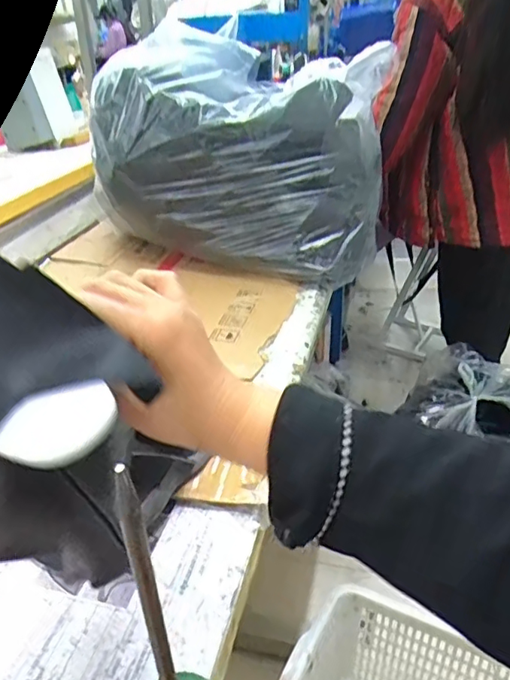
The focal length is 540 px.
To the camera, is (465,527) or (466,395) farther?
(466,395)

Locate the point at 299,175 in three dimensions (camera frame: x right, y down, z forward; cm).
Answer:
(7.2, -26.5, 86.8)

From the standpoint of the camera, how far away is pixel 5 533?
346 millimetres

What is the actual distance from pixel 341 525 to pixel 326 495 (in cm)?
1.9

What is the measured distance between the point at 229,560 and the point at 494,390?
1018 millimetres

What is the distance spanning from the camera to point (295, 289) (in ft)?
2.984

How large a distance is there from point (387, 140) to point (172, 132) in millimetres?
587

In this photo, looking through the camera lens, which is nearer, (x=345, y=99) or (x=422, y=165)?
(x=345, y=99)

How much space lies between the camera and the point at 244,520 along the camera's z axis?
49.0 cm

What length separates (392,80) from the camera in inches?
44.22

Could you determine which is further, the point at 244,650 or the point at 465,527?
the point at 244,650

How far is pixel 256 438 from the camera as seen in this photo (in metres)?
0.318

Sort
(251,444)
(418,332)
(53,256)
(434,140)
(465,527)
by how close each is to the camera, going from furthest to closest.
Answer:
1. (418,332)
2. (434,140)
3. (53,256)
4. (251,444)
5. (465,527)

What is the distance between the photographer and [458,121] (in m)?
1.106

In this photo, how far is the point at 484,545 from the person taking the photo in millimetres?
273

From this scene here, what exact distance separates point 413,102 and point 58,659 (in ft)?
3.715

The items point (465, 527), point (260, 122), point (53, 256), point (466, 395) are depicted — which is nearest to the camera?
point (465, 527)

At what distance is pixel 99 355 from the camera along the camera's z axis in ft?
0.927

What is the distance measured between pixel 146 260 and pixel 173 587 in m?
0.708

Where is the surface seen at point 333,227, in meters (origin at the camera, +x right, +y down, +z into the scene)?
(0.129, -0.184, 0.882)

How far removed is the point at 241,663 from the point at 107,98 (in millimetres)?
1083

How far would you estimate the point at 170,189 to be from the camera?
894mm

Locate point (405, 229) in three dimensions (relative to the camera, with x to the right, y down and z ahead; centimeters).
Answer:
(38.4, -28.2, 136.9)
